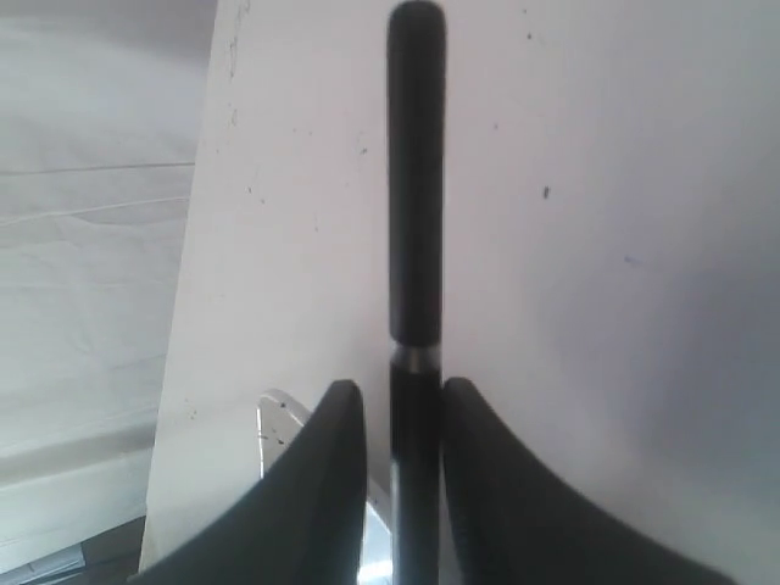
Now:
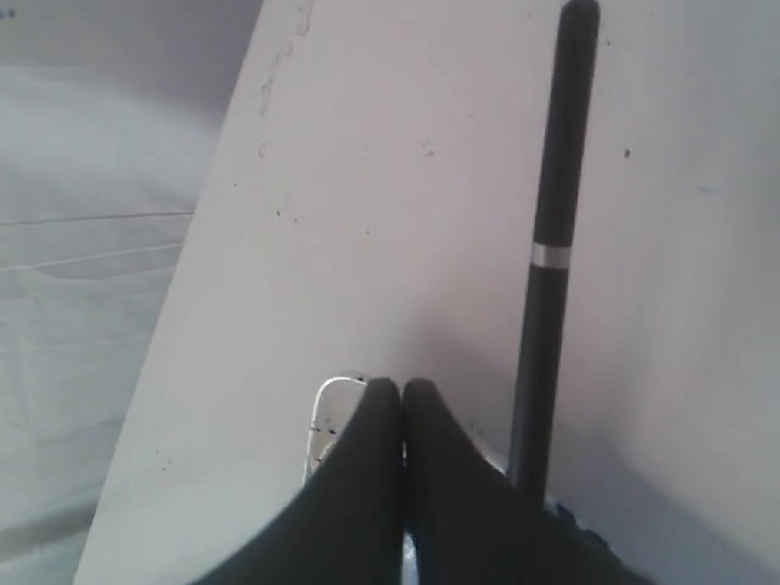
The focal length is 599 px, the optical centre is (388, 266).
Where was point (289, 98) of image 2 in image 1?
[250, 62]
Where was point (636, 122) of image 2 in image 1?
[556, 152]
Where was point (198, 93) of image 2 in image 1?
[207, 39]
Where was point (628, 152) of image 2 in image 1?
[547, 191]
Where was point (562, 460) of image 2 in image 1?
hidden
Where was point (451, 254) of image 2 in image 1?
[382, 273]
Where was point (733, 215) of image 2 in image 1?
[659, 306]
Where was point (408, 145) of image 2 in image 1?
[344, 137]
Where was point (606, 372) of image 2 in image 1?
hidden
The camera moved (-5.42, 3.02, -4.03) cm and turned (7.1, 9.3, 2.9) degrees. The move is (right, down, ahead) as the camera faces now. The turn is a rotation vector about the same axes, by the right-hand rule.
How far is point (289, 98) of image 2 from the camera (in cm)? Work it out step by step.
In image 1: (250, 62)
Lens distortion: small
With the camera's turn undone = (250, 62) rotated by (-7.1, -9.3, -2.9) degrees = (141, 143)
Shift in x = 141 - 289 = -148 px
Pixels from centre = 141 - 388 = -247 px
Depth = (focal length * move right - pixels from centre * move ahead) / shift = (599 * (-5.42) - (-247) * (-4.03)) / (-148) = (-3246.58 - 995.41) / (-148) = -4241.99 / (-148) = 28.7 cm
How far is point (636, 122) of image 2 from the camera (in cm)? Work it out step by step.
In image 1: (556, 152)
Lens distortion: small
With the camera's turn undone = (556, 152) rotated by (-7.1, -9.3, -2.9) degrees = (449, 224)
Shift in x = 449 - 636 = -187 px
Pixels from centre = 449 - 388 = 61 px
Depth = (focal length * move right - pixels from centre * move ahead) / shift = (599 * (-5.42) - 61 * (-4.03)) / (-187) = (-3246.58 - (-245.83)) / (-187) = -3000.75 / (-187) = 16.0 cm
